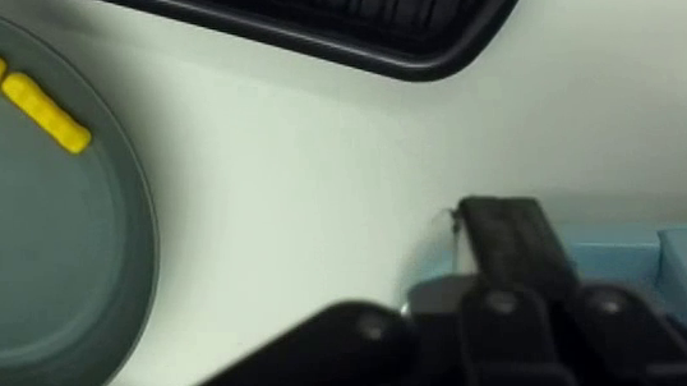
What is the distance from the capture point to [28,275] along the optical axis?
531mm

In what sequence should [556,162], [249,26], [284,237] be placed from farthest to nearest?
[284,237], [556,162], [249,26]

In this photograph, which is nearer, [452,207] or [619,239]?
[619,239]

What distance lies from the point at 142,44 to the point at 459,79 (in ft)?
0.54

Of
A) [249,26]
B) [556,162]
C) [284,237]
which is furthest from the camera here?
[284,237]

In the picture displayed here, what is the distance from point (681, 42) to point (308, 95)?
0.18 metres

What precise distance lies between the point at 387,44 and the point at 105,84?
6.13 inches

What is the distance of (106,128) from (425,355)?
0.40 metres

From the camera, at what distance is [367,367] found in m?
0.11

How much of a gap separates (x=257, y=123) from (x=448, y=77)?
10.3 cm

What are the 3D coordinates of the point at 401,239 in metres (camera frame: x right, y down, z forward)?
(0.031, 0.025, 0.504)

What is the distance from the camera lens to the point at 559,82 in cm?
46.6

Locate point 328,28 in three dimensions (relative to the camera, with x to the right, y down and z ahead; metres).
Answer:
(-0.007, -0.080, 0.453)

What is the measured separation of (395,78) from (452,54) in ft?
0.10

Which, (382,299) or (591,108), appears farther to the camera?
(382,299)

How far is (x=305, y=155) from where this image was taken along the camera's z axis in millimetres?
495

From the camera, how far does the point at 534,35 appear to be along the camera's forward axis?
1.509ft

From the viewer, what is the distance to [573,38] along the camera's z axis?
0.46 metres

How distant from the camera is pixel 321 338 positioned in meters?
0.12

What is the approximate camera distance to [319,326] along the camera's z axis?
12.2 centimetres

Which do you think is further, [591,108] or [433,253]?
[433,253]

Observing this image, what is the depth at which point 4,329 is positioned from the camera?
543 millimetres

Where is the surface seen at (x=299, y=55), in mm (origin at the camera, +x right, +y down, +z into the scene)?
(-23, -71, 478)
